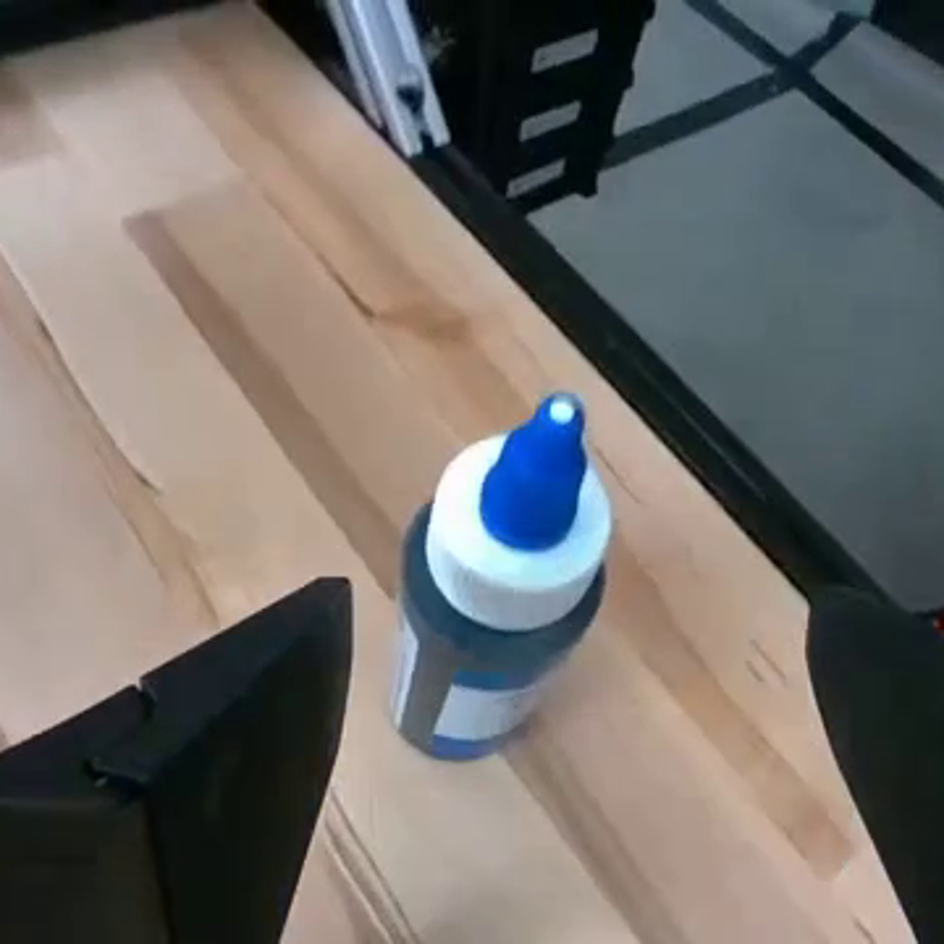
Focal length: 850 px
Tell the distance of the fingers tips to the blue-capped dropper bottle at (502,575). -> 20 millimetres.
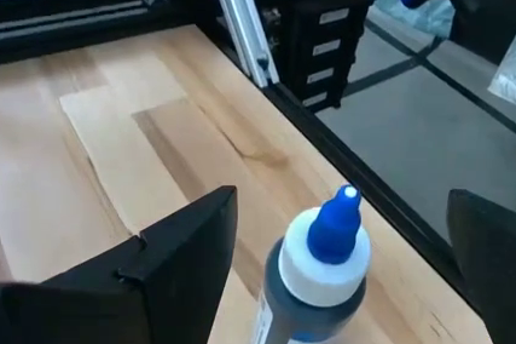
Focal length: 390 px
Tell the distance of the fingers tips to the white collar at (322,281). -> 23 millimetres.
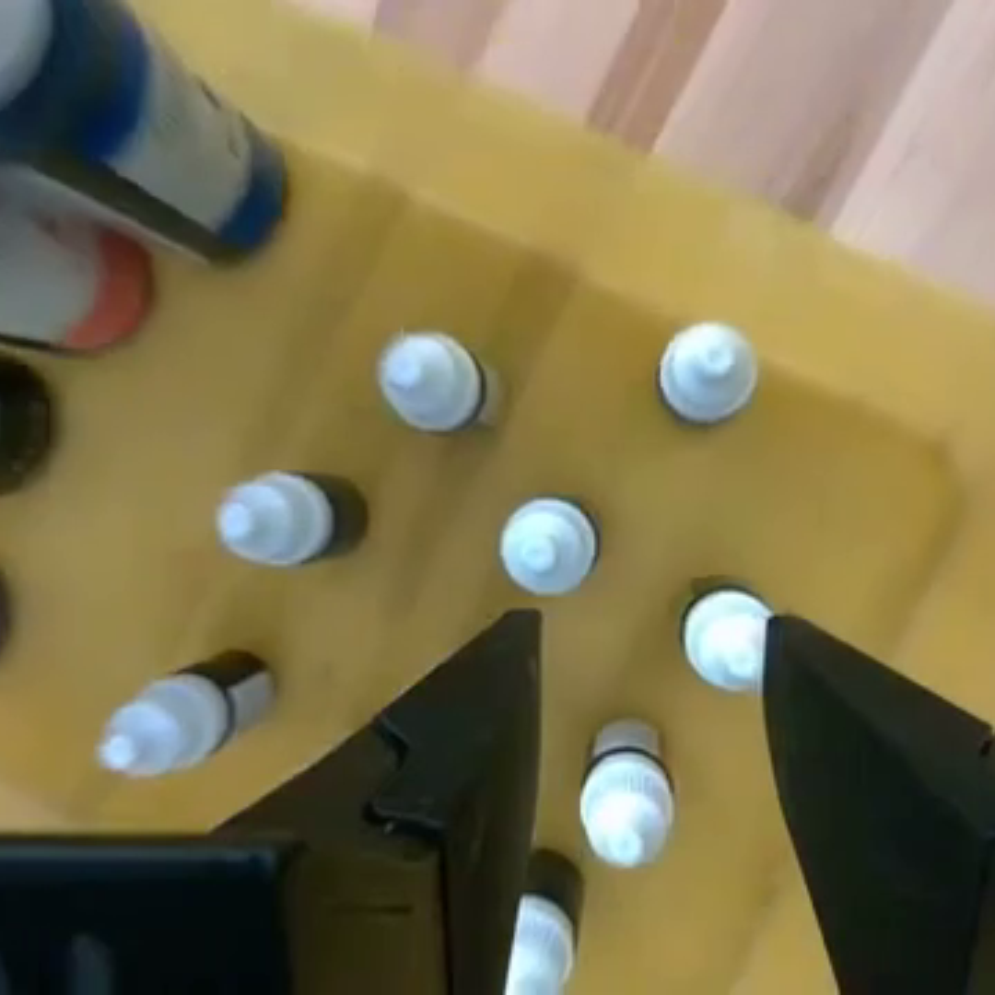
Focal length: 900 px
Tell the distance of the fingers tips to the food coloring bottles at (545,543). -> 53 millimetres.
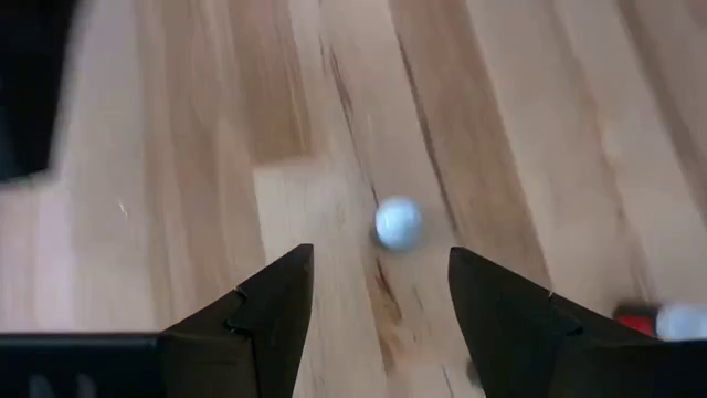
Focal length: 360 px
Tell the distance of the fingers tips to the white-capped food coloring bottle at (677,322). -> 124 millimetres.
